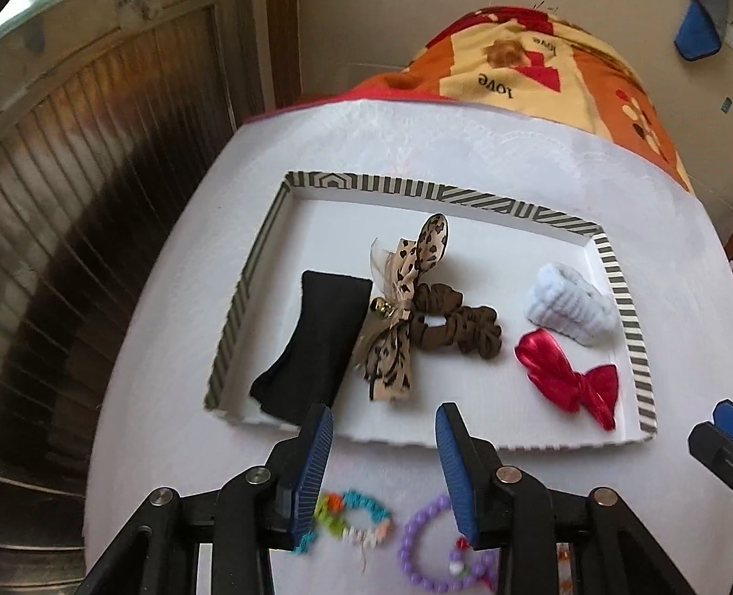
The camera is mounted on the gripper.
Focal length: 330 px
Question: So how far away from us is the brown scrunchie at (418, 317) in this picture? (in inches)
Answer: 9.0 inches

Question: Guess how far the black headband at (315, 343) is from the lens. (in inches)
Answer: 8.0 inches

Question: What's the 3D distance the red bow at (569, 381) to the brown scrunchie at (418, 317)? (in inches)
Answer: 4.8 inches

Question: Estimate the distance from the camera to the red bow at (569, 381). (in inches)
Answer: 8.1 inches

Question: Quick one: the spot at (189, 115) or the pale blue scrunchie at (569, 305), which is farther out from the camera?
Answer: the spot at (189, 115)

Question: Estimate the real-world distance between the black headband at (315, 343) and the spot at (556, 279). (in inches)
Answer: 7.1 inches

